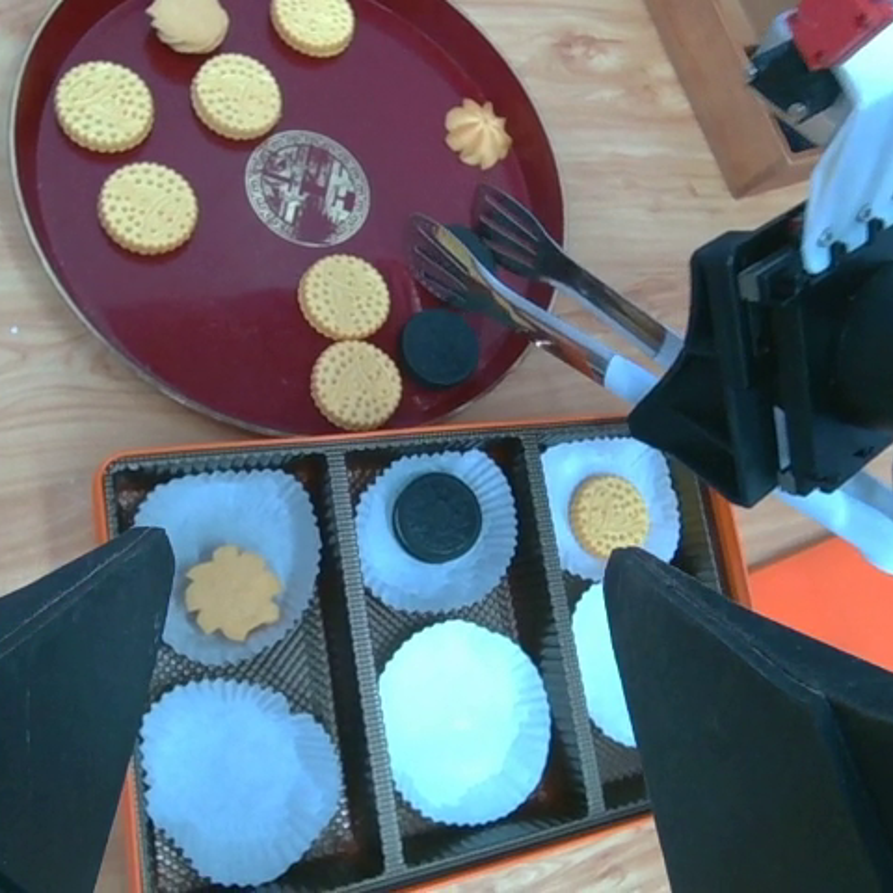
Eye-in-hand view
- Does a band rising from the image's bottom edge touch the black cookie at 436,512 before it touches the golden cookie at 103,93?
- Yes.
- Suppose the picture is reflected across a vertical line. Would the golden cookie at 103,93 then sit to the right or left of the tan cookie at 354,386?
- Right.
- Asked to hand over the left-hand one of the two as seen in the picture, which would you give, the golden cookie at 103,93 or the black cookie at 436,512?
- The golden cookie.
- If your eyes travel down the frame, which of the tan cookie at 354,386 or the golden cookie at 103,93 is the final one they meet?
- The tan cookie.
